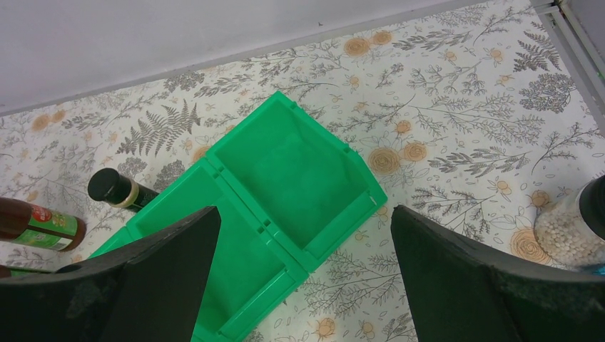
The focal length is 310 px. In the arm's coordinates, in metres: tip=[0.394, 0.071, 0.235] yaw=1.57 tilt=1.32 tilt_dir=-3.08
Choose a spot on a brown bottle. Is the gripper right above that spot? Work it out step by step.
Brown bottle: at (36, 227)
Where the gripper would land: (354, 272)
Offset right in the image ≈ -0.399 m
Offset up in the image ≈ 0.059 m
Image right, in the arm's axes = (cos(yaw), sin(yaw)) = (cos(1.57), sin(1.57)) = (0.001, 1.000)
Image up, in the arm's axes = (-sin(yaw), cos(yaw)) = (-1.000, 0.001)
Move = offset right × image right + offset up × image up = -0.399 × (0.001, 1.000) + 0.059 × (-1.000, 0.001) = (-0.059, -0.399) m
Target = tip + move = (0.394, 0.071) + (-0.059, -0.399) = (0.335, -0.328) m
Length of the move = √((-0.059)² + (-0.399)²) = 0.403 m
Lined up (within 0.02 m)? 0.403 ≥ 0.02, so no
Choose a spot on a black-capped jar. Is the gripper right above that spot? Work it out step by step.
Black-capped jar: at (114, 189)
Where the gripper would land: (354, 272)
Offset right in the image ≈ -0.257 m
Offset up in the image ≈ 0.087 m
Image right, in the arm's axes = (cos(yaw), sin(yaw)) = (cos(1.57), sin(1.57)) = (0.001, 1.000)
Image up, in the arm's axes = (-sin(yaw), cos(yaw)) = (-1.000, 0.001)
Move = offset right × image right + offset up × image up = -0.257 × (0.001, 1.000) + 0.087 × (-1.000, 0.001) = (-0.087, -0.257) m
Target = tip + move = (0.394, 0.071) + (-0.087, -0.257) = (0.307, -0.186) m
Length of the move = √((-0.087)² + (-0.257)²) = 0.271 m
Lined up (within 0.02 m)? 0.271 ≥ 0.02, so no
